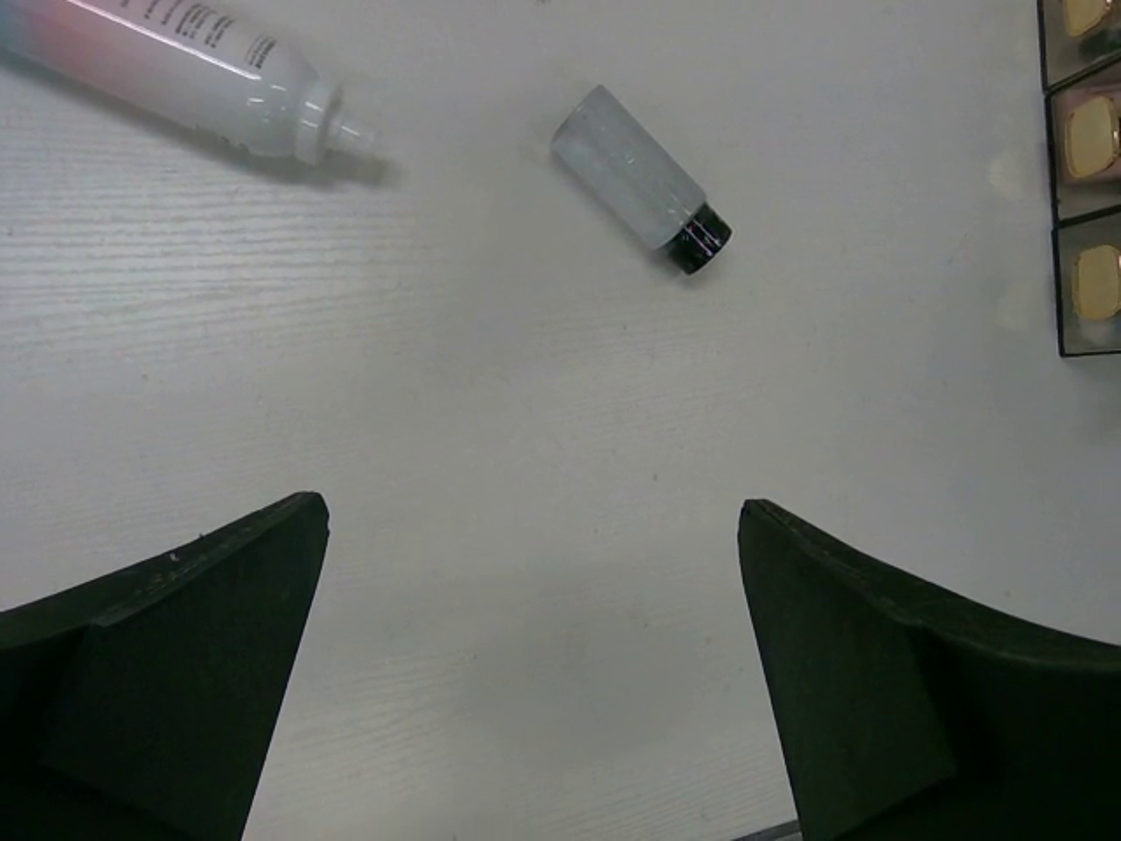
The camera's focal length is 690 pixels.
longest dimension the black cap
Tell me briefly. Best guess, 2.9 cm.
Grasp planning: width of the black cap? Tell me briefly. About 2.0 cm across.
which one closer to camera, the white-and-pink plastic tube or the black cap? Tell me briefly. Going with the white-and-pink plastic tube.
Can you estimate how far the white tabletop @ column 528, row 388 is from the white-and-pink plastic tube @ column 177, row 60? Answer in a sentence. That's roughly 18.5 cm.
